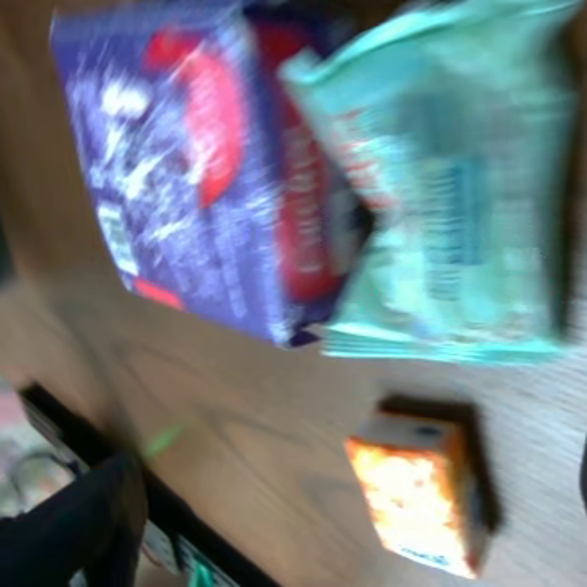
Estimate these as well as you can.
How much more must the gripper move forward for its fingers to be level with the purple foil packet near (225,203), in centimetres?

11 centimetres

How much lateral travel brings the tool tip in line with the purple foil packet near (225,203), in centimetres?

left: 4 centimetres

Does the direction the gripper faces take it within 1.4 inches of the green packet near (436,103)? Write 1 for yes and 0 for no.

0

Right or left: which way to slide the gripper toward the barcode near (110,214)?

left

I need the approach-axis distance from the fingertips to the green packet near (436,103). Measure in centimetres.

8 centimetres

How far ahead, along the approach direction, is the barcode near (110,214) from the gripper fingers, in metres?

0.15 metres

